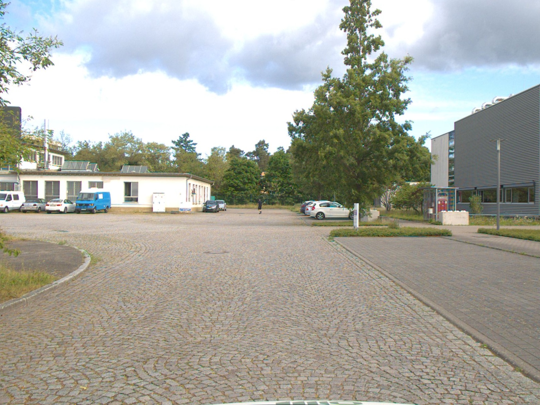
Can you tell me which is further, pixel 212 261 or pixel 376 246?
pixel 376 246

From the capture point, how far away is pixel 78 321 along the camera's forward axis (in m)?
7.15

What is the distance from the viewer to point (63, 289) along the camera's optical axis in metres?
9.65

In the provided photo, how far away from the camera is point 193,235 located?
25386mm

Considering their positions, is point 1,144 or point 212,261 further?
point 212,261

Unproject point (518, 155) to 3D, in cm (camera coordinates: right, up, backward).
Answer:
(1760, 317, -3795)

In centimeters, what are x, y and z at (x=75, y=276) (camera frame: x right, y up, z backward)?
(-385, -139, -1096)

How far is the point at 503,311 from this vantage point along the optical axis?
291 inches

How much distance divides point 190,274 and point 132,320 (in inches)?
168

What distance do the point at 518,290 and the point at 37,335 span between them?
742 centimetres

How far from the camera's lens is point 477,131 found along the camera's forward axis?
1802 inches

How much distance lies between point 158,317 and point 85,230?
25085 millimetres

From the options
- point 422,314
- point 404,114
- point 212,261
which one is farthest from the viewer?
point 404,114

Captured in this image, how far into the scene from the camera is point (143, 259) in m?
14.9

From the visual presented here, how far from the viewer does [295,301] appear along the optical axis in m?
8.39

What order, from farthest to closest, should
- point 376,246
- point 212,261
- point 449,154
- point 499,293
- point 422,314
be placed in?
point 449,154 > point 376,246 > point 212,261 > point 499,293 > point 422,314

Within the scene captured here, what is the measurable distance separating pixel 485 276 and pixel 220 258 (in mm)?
7067

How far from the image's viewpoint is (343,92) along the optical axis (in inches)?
1377

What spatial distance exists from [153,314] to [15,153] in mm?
2648

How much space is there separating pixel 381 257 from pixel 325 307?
23.1 ft

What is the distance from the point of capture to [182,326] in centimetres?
685

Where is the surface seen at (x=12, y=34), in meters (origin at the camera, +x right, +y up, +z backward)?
(-2.86, 1.78, -6.15)

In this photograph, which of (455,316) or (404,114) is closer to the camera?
(455,316)
